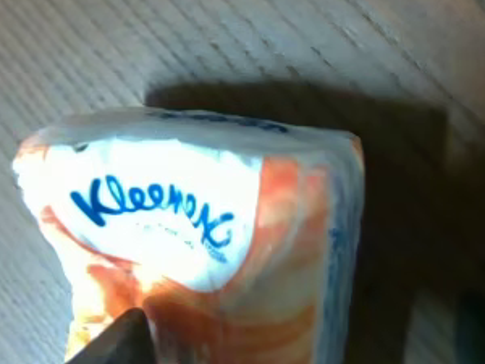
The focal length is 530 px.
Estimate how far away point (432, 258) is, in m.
0.096
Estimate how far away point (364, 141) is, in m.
0.095
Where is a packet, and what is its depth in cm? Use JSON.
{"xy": [194, 204], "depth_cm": 7.5}
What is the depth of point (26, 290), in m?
0.136
